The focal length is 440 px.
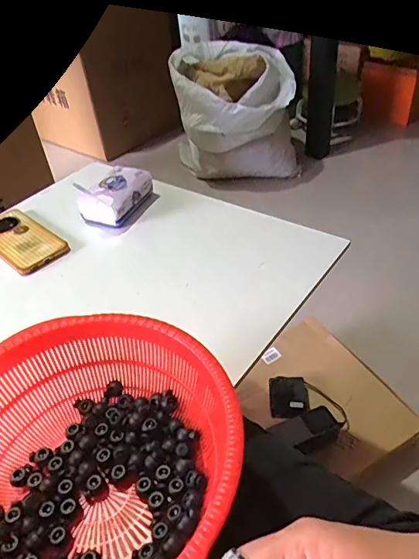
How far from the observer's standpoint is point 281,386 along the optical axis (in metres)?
0.898

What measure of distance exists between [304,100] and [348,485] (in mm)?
1630

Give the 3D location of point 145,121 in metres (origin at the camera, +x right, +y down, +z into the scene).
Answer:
(-0.243, -0.603, 1.695)

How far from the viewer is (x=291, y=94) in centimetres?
145.4

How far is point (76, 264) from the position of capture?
0.633 m

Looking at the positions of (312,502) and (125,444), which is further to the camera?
(312,502)

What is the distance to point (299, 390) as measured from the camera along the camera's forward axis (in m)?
0.897

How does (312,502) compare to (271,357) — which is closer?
(312,502)

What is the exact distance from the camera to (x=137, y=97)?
164.0 cm

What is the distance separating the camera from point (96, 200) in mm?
633

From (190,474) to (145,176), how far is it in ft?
1.541

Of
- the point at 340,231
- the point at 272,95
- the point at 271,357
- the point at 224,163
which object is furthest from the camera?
the point at 340,231

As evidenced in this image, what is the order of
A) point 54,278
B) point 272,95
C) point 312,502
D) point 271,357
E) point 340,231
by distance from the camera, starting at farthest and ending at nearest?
point 340,231 → point 272,95 → point 271,357 → point 54,278 → point 312,502

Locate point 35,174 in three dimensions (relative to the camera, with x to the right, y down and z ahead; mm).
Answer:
(-486, -292, 1237)

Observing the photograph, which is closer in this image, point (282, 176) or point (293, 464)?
point (293, 464)

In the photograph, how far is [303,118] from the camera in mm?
1842

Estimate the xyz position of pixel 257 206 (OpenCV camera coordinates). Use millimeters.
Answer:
(191, -294, 1787)

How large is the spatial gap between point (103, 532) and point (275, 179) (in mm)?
1505

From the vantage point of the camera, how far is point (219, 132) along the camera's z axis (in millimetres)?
1521

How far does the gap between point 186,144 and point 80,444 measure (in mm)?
1436

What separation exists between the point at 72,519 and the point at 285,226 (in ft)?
1.453

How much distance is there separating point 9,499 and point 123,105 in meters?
1.601

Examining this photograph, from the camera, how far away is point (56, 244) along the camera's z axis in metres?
0.627
